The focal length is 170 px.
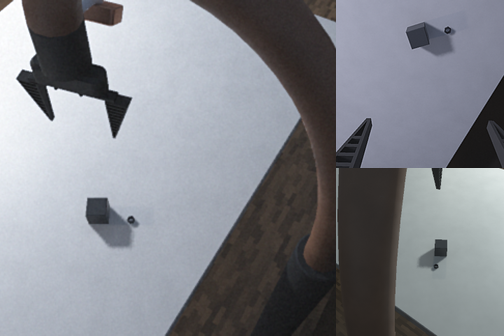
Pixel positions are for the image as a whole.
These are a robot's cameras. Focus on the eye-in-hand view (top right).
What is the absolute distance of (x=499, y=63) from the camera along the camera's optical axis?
1.329ft

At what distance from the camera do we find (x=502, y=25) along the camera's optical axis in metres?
0.36

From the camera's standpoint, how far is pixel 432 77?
43.1 cm

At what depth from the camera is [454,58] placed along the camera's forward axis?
40.2 centimetres

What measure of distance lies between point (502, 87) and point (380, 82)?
2.311 ft

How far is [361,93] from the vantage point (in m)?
0.47

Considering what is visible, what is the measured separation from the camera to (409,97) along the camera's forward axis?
1.538 feet

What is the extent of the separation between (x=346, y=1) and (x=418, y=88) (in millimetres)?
254

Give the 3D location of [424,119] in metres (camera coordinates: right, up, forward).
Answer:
(0.012, -0.104, 0.512)

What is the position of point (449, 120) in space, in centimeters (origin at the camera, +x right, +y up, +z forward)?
(8.5, -10.4, 51.0)

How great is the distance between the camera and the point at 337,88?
0.46 metres

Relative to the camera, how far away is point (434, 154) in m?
0.60

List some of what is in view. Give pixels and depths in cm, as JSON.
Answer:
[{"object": "nut", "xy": [447, 32], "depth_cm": 36.4}, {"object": "cube", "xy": [418, 35], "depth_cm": 33.6}]
